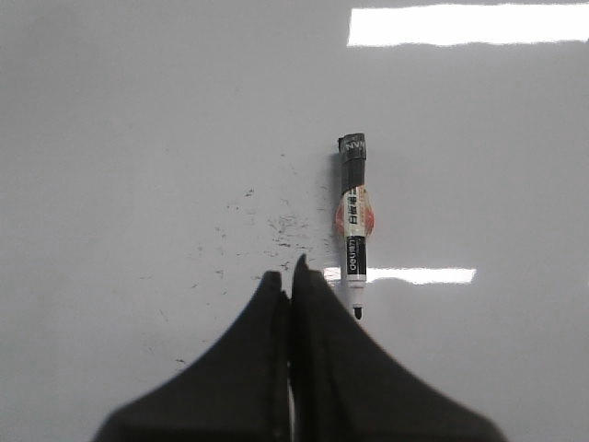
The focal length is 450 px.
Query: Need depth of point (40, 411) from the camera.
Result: Roughly 12.7 inches
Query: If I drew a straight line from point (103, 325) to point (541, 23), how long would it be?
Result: Roughly 17.5 inches
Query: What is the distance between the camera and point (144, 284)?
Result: Roughly 13.7 inches
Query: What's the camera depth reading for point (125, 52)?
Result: Roughly 15.6 inches
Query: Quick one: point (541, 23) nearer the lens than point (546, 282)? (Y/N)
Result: N
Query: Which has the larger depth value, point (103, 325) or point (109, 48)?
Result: Point (109, 48)
